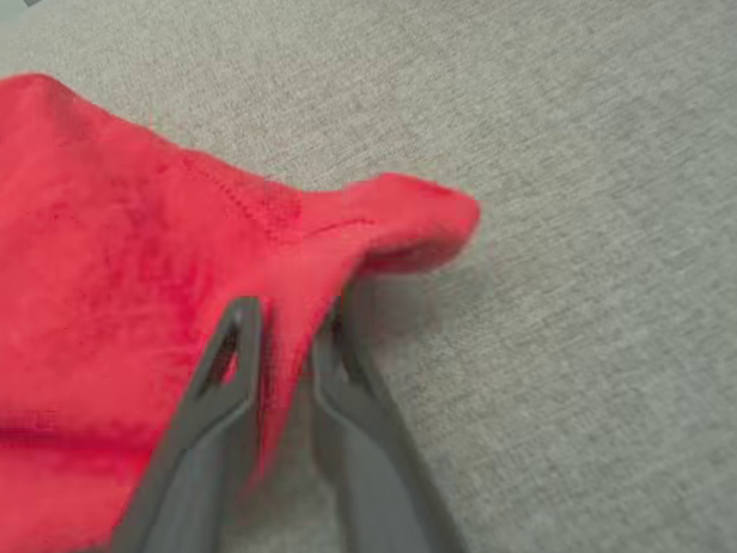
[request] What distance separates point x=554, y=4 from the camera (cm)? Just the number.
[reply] 16.9
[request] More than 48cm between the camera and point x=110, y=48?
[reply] no
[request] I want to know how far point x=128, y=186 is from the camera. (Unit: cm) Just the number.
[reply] 12.6
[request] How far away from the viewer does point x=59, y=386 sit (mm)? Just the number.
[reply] 105
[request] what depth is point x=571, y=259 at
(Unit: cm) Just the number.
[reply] 12.6
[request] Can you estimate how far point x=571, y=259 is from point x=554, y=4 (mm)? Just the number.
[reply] 83
